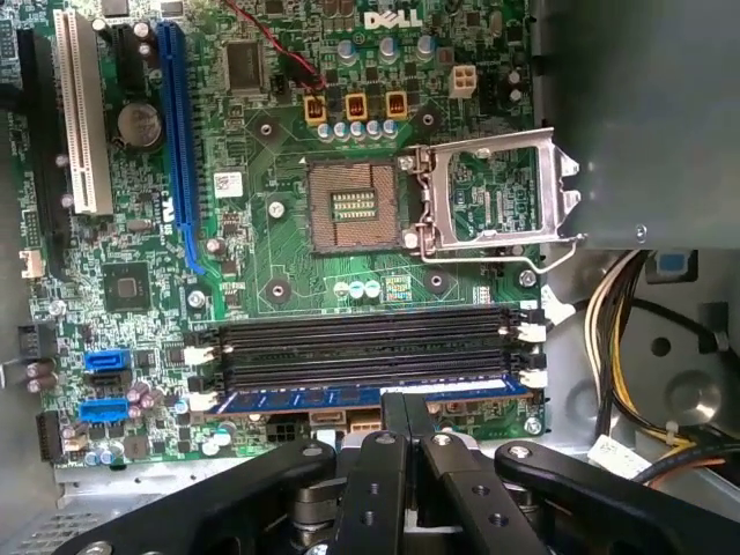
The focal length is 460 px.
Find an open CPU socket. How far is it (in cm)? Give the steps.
Position in the image: (356, 207)
Opposite edges: (350, 162), (356, 251)
Apparent size = √((356 - 350)² + (251 - 162)²) = 89 px
Real size ≈ 4.1 cm
Distance = focal length · real size / apparent size = 460 · 4.1 / 89 = 21.2 cm
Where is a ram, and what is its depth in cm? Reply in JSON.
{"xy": [370, 399], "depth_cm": 19.5}
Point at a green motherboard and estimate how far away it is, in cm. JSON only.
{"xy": [267, 279], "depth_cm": 21.5}
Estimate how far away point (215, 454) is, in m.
0.222
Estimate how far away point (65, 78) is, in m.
0.195
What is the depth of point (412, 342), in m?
0.213
